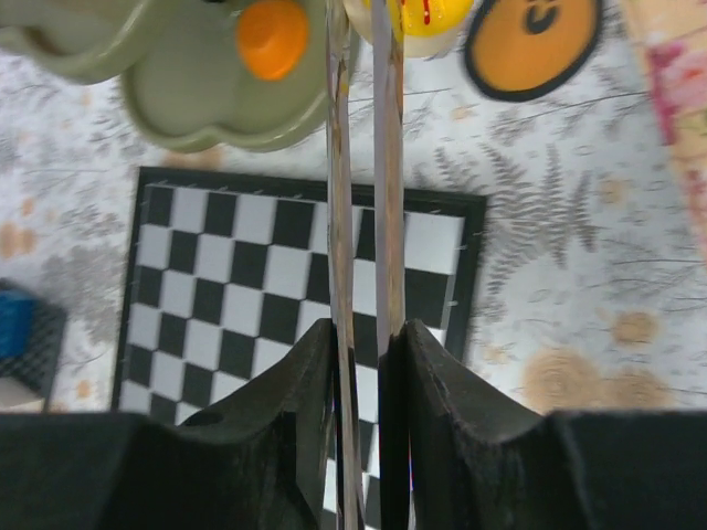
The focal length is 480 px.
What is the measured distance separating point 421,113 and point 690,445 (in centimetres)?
32.2

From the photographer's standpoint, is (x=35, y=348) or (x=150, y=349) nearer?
(x=150, y=349)

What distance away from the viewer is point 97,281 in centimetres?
48.7

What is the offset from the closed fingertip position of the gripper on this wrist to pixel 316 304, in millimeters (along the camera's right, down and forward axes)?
(-31, 8, 192)

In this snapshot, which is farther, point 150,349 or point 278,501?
point 150,349

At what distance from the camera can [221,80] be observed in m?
0.408

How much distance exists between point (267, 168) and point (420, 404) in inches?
12.79

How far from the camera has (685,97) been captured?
25.4 centimetres

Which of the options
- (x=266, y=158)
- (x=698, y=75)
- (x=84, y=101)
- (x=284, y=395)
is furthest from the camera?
(x=84, y=101)

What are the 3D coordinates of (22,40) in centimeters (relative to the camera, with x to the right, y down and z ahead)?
(-20.0, -13.6, 29.5)

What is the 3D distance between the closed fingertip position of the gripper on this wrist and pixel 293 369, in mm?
51

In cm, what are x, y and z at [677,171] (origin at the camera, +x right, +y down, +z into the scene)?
(18.0, -5.2, 25.6)

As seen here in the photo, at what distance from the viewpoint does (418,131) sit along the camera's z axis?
1.084ft

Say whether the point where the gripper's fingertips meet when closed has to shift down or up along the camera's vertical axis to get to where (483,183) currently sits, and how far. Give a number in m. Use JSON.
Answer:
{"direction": "up", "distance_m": 0.073}

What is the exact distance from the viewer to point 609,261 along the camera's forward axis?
27.3 cm

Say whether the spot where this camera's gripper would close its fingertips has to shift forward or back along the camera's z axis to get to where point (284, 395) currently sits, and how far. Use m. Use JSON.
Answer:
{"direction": "back", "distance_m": 0.063}

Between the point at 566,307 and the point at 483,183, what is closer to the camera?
the point at 566,307

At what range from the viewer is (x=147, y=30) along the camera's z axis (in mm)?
259

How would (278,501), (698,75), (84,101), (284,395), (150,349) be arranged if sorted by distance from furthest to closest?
(84,101) > (150,349) > (698,75) > (284,395) > (278,501)

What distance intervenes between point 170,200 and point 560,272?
12.38 inches

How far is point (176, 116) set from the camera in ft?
1.403

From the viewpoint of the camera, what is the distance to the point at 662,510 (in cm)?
2.9

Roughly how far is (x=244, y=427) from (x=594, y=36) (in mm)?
308

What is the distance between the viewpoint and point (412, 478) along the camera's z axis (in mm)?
117

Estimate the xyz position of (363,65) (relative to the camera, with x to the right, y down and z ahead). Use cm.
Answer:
(0.8, -14.6, 35.2)

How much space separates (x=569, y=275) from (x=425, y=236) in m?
0.090

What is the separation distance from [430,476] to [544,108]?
272mm
